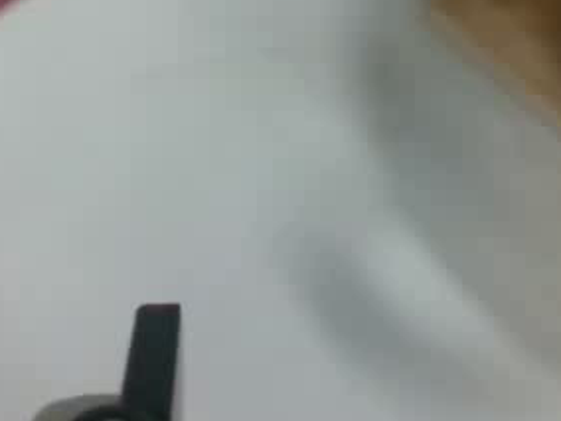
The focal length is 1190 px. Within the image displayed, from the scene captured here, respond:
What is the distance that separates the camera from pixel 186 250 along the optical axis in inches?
16.16

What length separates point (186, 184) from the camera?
41.5 cm

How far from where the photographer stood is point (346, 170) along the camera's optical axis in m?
0.416

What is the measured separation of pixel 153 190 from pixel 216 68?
50 mm

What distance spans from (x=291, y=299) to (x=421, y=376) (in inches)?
1.96

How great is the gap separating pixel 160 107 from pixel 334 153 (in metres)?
0.064

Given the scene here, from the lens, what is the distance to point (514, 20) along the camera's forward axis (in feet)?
1.382

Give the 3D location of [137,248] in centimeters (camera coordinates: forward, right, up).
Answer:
(41.1, -4.9, -1.3)

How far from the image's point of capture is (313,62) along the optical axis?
42.4cm

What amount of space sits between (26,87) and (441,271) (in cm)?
15.9

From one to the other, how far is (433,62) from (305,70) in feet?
0.150

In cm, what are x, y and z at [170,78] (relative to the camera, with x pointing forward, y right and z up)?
(42.3, -3.9, 4.7)

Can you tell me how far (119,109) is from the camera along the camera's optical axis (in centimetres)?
42.1

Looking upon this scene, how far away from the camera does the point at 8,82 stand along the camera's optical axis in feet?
1.389

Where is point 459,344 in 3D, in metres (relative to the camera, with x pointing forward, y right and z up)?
(0.404, 0.059, -0.044)

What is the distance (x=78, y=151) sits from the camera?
418mm

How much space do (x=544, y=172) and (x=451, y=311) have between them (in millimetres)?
58

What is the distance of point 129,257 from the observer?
0.410 metres
